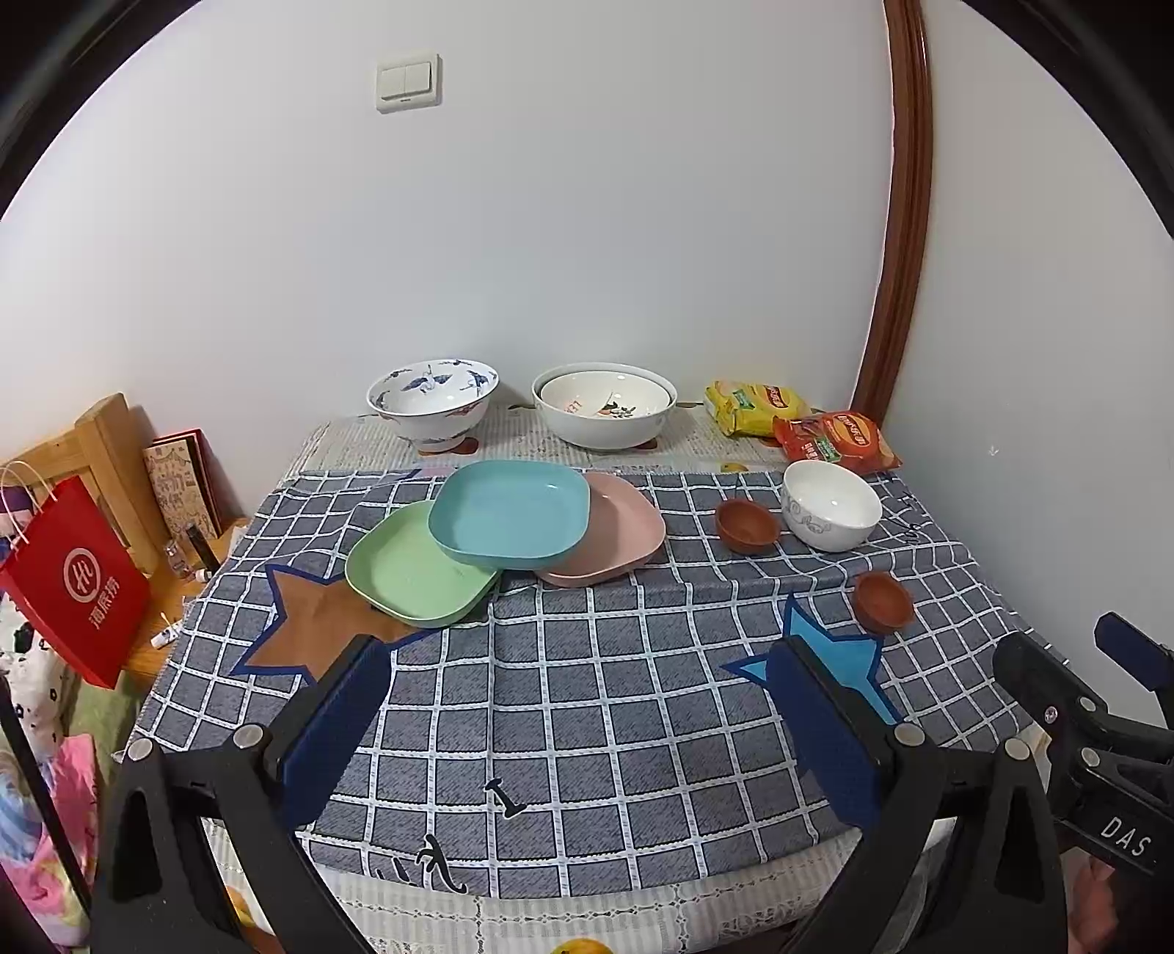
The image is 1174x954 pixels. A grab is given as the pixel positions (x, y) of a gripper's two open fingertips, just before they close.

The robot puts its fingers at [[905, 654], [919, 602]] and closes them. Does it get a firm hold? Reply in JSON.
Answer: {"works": false, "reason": "slips"}

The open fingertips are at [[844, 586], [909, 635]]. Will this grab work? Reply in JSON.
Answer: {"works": true}

